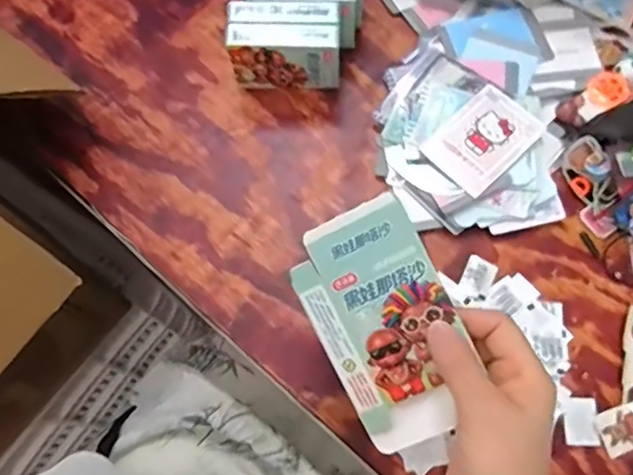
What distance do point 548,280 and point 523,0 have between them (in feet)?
0.857

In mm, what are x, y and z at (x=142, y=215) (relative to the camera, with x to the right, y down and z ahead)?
(-146, -19, 483)

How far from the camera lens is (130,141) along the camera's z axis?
1.647 feet

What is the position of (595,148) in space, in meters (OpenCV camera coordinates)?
(0.225, -0.072, 0.457)

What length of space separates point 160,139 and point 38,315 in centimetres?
18.0

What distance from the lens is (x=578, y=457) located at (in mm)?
404

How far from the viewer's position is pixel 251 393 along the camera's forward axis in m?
0.508

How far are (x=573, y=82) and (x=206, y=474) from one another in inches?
17.54

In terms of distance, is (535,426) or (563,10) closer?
(535,426)

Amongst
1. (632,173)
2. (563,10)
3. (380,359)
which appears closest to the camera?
(380,359)

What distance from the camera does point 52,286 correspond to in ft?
1.343

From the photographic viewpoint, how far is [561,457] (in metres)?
0.402

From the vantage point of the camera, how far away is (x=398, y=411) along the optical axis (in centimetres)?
35.7

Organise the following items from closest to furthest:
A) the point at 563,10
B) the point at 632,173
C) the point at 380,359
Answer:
the point at 380,359 < the point at 632,173 < the point at 563,10

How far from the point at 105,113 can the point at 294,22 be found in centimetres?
18.9

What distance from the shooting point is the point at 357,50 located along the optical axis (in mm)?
528

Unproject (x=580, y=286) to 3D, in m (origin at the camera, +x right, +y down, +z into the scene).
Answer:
(0.207, 0.039, 0.445)

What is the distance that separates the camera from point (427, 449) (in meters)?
0.407

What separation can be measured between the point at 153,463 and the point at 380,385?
222 millimetres

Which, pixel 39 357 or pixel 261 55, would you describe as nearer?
pixel 261 55

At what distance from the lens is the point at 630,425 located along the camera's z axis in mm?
404

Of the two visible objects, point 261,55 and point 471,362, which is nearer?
point 471,362

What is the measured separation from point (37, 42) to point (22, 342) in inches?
11.96
